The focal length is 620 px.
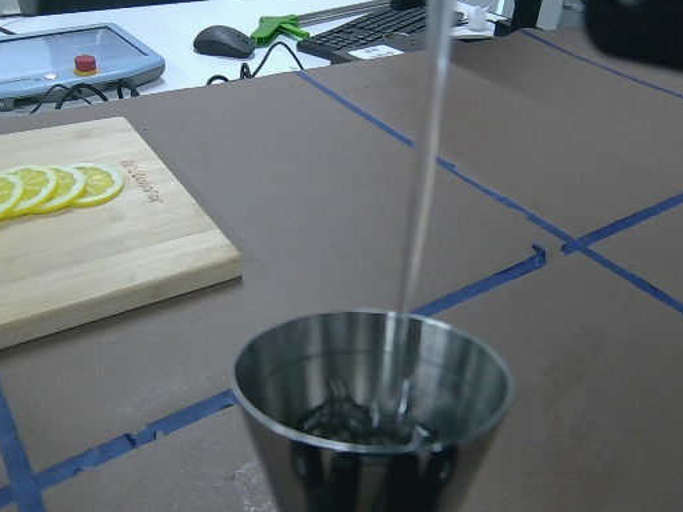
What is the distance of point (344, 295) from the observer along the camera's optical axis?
0.401 metres

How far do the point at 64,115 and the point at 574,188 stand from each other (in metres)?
0.470

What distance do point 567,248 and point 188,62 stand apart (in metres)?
0.746

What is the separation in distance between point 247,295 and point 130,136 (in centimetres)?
21.3

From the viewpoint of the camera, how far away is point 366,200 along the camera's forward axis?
500mm

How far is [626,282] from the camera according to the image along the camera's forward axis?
44.4cm

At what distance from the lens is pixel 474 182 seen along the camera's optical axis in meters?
0.544

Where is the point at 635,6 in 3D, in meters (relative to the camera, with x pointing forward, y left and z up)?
(0.074, -0.035, 0.029)

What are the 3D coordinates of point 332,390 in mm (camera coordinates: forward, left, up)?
(137, 2, -29)

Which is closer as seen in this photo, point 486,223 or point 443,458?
point 443,458

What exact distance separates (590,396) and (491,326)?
2.70 inches

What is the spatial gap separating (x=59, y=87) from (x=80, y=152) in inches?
15.58

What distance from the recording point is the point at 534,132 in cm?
64.2

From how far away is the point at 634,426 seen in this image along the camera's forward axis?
13.27 inches

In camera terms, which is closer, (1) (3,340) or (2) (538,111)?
(1) (3,340)

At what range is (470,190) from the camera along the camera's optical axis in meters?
0.531

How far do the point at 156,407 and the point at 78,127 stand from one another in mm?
307

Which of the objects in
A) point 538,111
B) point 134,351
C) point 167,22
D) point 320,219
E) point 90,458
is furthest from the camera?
point 167,22

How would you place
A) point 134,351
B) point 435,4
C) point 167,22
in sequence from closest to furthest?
point 435,4 < point 134,351 < point 167,22

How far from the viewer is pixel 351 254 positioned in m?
0.438

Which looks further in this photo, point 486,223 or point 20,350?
point 486,223

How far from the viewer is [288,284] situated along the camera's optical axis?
0.403 meters

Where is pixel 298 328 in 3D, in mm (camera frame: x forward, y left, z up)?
(132, 9, -15)
